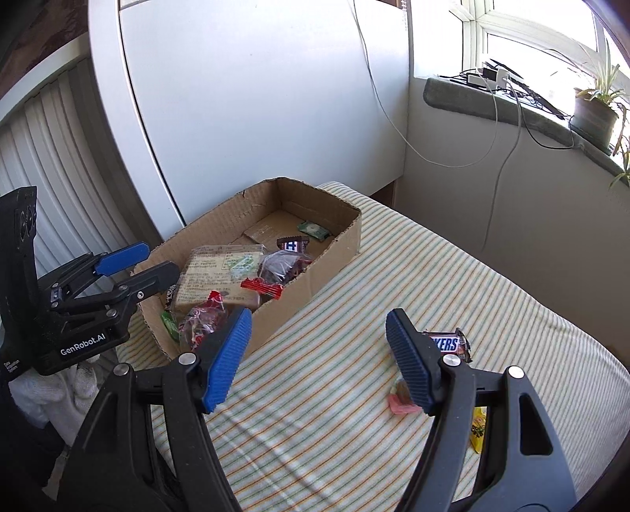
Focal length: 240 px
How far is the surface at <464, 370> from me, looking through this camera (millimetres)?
Estimated at 63 millimetres.
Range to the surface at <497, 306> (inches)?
Approximately 9.0 inches.
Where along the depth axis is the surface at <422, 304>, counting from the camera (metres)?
Roughly 0.249 metres from the viewpoint.
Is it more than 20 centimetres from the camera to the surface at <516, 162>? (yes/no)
Yes
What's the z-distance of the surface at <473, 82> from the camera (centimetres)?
Close to 43.2 centimetres.
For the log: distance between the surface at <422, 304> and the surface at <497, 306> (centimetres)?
Around 10.2 centimetres, point to point.
